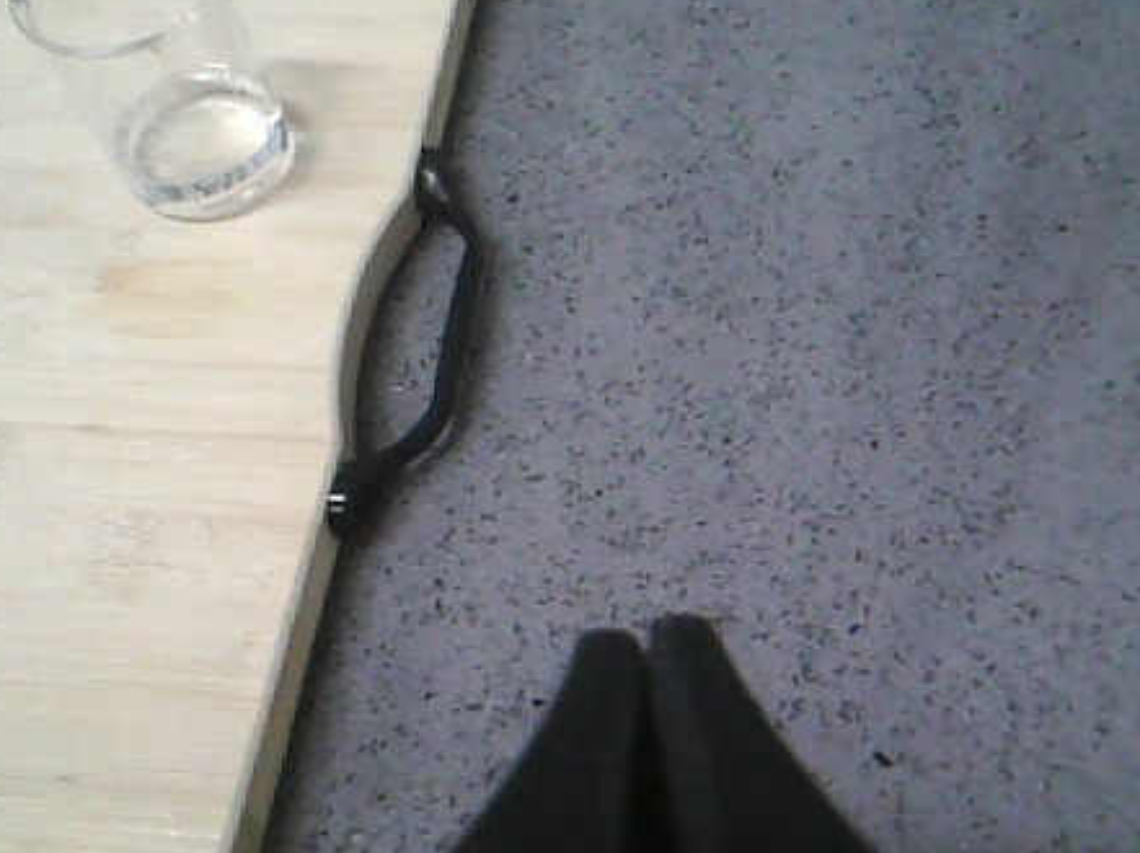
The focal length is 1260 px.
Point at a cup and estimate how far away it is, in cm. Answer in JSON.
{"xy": [218, 115], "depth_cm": 31.5}
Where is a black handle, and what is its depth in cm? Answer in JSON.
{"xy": [363, 479], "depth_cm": 28.7}
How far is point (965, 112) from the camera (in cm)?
35.7
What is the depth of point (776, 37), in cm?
38.0
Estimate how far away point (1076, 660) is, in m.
0.267
